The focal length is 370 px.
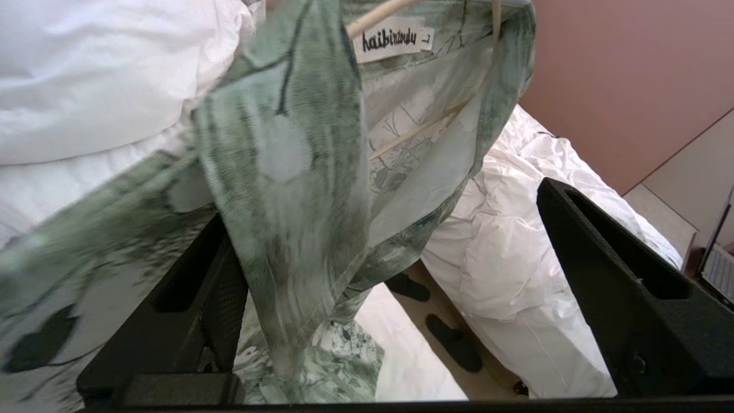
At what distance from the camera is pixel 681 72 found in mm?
1924

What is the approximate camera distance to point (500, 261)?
3.377ft

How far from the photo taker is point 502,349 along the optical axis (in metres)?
1.151

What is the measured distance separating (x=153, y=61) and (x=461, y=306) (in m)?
1.055

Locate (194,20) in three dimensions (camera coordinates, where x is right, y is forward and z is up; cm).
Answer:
(-37.1, 80.1, 41.9)

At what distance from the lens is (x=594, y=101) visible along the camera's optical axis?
2.191m

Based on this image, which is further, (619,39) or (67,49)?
(619,39)

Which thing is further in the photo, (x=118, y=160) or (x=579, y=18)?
(x=579, y=18)

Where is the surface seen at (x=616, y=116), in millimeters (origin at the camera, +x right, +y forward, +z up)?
(1498, 2170, 572)

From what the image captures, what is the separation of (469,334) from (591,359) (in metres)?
0.583

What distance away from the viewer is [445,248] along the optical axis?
3.980 feet

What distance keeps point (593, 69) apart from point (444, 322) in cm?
173.2

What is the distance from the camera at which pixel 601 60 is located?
207.3 centimetres

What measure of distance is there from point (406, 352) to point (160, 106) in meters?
0.704

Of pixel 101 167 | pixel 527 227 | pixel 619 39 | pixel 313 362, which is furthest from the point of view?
pixel 619 39

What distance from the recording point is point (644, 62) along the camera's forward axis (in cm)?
197.7

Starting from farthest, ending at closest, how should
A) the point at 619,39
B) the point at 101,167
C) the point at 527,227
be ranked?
1. the point at 619,39
2. the point at 527,227
3. the point at 101,167

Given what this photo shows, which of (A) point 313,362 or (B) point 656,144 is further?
(B) point 656,144

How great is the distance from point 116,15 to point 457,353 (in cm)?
144.3

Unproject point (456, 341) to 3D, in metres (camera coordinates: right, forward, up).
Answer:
(0.367, 1.471, -0.512)

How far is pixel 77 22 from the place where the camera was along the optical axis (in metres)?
0.602

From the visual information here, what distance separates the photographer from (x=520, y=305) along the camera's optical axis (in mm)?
1034

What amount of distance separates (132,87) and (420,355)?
2.453 ft
